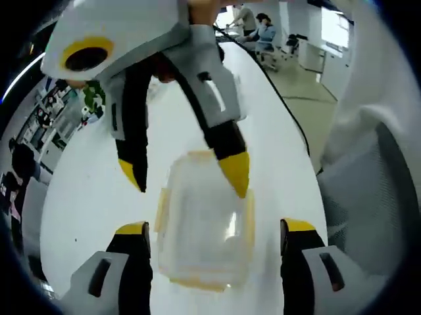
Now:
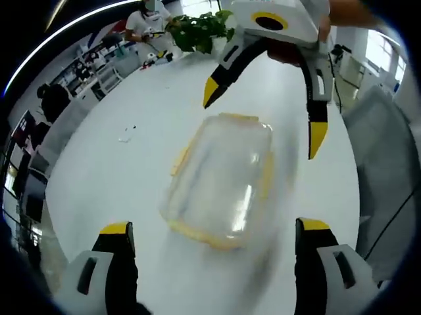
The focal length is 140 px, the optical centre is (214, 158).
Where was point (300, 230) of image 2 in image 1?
on the gripper
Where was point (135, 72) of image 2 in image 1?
[75, 134]
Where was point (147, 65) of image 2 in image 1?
[84, 121]
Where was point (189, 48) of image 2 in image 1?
hidden
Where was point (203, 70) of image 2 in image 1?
hidden
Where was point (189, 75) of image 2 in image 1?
[107, 151]
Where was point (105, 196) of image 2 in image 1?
out of view
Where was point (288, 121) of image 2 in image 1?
[218, 244]
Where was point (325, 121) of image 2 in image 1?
moved
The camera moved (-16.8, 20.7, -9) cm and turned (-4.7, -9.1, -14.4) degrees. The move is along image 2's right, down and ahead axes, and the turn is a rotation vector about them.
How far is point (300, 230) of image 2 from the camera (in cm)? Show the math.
Same point in image 1: it moves with the camera, so can't triangulate
Depth ≈ 7.5 cm
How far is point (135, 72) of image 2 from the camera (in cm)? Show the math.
Same point in image 1: (75, 134)
Lens distortion: too large to triangulate
Depth ≈ 74.9 cm
